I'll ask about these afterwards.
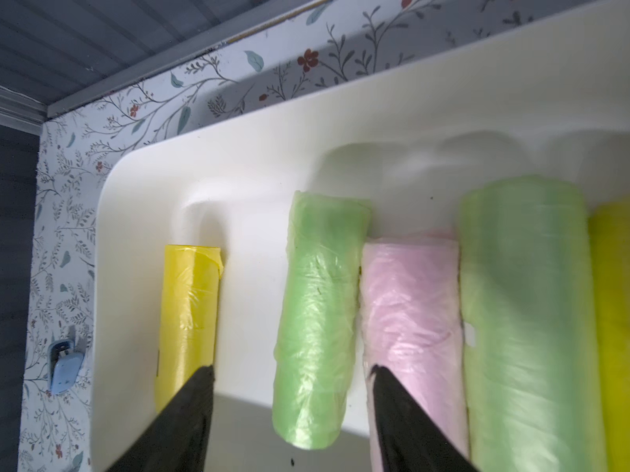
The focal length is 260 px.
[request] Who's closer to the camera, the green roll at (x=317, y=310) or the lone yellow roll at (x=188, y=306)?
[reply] the green roll
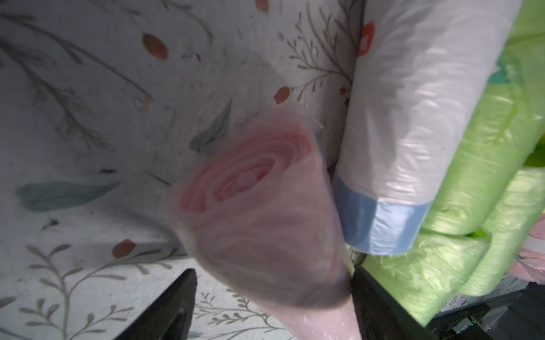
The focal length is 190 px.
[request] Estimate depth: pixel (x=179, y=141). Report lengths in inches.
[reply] 3.1 inches
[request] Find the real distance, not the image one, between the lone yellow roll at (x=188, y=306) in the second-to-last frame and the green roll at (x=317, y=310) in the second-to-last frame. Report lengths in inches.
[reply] 4.6 inches
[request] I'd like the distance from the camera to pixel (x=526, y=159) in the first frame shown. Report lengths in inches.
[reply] 6.2 inches
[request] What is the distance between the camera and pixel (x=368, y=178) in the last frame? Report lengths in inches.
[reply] 3.0 inches
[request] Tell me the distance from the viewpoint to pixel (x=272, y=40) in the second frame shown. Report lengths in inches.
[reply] 3.0 inches
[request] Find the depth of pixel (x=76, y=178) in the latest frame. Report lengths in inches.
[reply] 2.9 inches
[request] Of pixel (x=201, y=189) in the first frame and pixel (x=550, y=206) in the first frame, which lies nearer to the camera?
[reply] pixel (x=550, y=206) in the first frame
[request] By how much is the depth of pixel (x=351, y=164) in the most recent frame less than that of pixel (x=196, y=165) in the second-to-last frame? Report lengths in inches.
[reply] 4.8 inches
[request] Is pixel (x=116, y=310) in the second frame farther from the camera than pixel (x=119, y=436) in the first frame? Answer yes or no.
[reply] no
